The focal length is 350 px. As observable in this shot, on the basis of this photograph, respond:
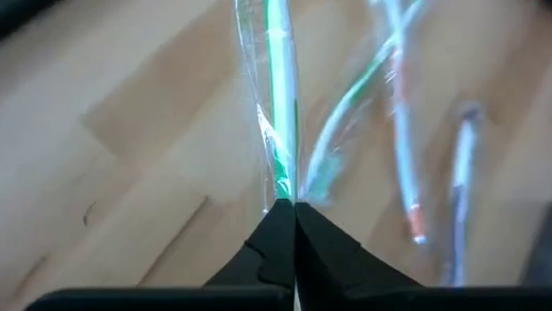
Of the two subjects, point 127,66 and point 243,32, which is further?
point 243,32

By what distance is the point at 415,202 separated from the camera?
0.696 ft

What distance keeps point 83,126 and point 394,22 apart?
211 millimetres

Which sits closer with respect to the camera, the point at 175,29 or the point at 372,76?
the point at 175,29

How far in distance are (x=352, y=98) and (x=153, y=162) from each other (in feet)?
0.406

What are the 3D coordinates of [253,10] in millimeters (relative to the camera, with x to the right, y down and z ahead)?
(-14, -91, 215)

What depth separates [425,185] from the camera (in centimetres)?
22.0

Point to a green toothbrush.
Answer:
[279,120]

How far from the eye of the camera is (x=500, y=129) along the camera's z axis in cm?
25.6

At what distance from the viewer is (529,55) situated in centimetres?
28.8

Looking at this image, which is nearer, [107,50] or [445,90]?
[107,50]

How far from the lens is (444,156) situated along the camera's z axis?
0.761 feet

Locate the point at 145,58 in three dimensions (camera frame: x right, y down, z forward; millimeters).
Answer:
(-71, -53, 185)

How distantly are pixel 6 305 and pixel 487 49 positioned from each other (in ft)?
1.117

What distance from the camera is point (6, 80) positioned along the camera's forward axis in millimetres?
160

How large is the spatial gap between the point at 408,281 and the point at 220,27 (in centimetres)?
18.2

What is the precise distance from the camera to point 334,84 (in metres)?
0.219

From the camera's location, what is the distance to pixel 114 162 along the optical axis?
0.167 m
